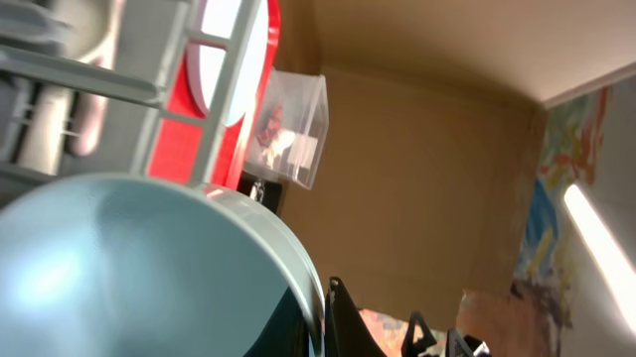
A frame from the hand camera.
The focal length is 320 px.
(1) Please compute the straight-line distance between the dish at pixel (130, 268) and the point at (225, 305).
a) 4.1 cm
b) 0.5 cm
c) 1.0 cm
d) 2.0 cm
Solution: a) 4.1 cm
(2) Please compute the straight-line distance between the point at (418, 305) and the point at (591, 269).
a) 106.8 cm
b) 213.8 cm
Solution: b) 213.8 cm
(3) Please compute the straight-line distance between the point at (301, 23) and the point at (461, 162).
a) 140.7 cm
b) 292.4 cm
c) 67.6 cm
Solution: c) 67.6 cm
